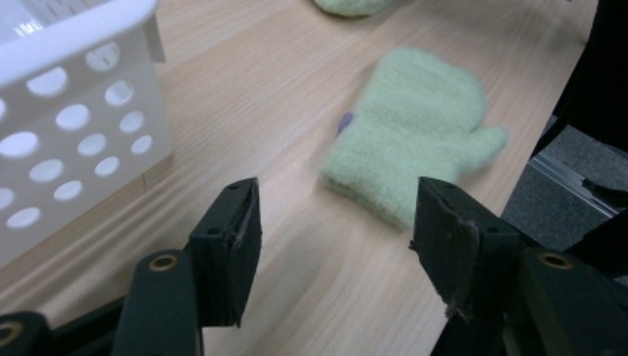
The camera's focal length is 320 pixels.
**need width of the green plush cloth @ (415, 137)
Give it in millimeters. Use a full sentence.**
To grasp the green plush cloth @ (415, 137), the gripper must open about 71 mm.

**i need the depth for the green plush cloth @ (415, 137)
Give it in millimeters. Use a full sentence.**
The green plush cloth @ (415, 137) lies at roughly 172 mm from the camera.

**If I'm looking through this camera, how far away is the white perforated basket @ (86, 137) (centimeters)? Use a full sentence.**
The white perforated basket @ (86, 137) has a depth from the camera of 10.5 cm.

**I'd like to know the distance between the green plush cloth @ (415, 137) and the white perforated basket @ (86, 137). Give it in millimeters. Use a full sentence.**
The estimated distance from the white perforated basket @ (86, 137) to the green plush cloth @ (415, 137) is 145 mm.

